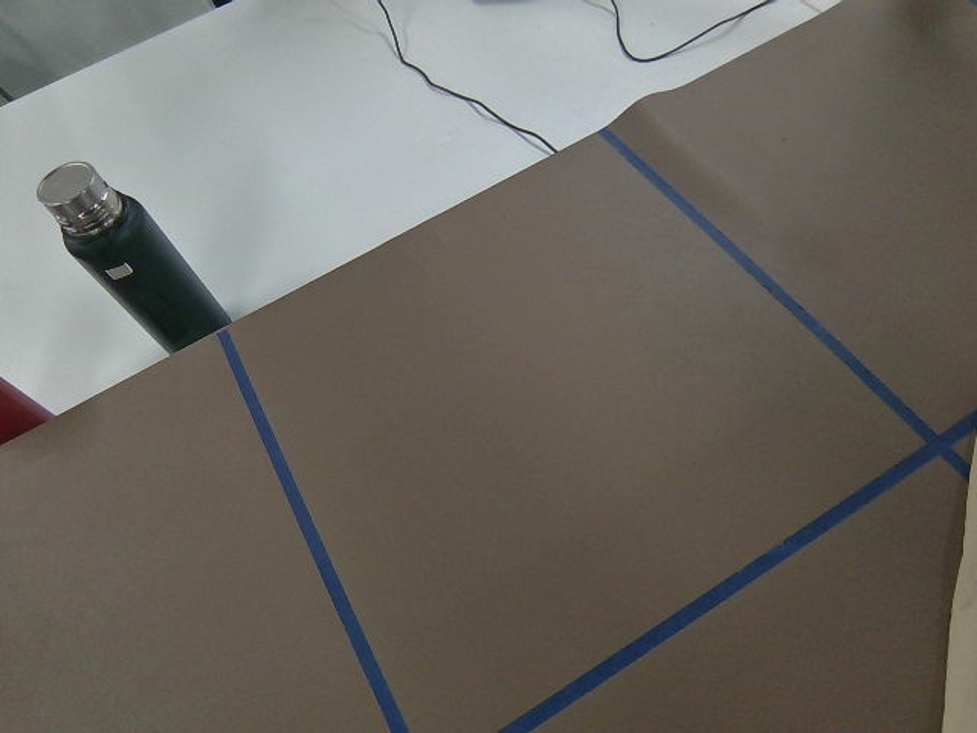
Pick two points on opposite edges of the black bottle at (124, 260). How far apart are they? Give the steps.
Actual size ≈ 6.4 cm
Edges: (101, 282), (159, 229)
Apparent size = √((159 - 101)² + (282 - 229)²) = 79 px
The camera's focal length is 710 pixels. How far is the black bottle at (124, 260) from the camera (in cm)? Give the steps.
Depth = focal length · actual size / apparent size = 710 · 6.4 / 79 = 57.5 cm
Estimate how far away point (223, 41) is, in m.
1.038
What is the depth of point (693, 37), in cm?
90.1
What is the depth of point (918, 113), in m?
0.640
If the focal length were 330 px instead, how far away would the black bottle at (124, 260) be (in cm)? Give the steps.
Depth = focal length · actual size / apparent size = 330 · 6.4 / 79 = 26.7 cm
